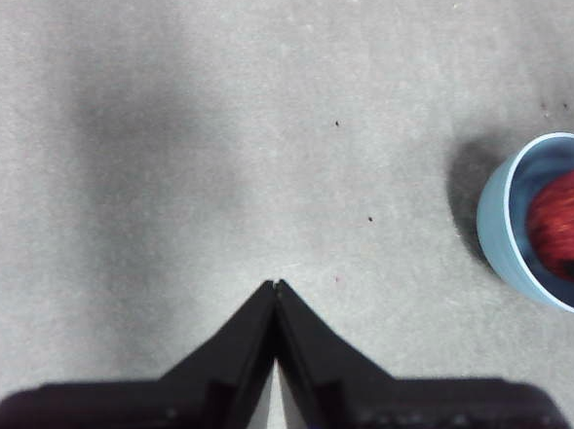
* **L/R offset from the fingertips to the apple at (554, 224):** 19 cm to the right.
* **the bowl at (506, 224) offset left or right of the fingertips:** 14 cm to the right.
* **the bowl at (506, 224) forward offset from fingertips along the approach axis:** 14 cm.
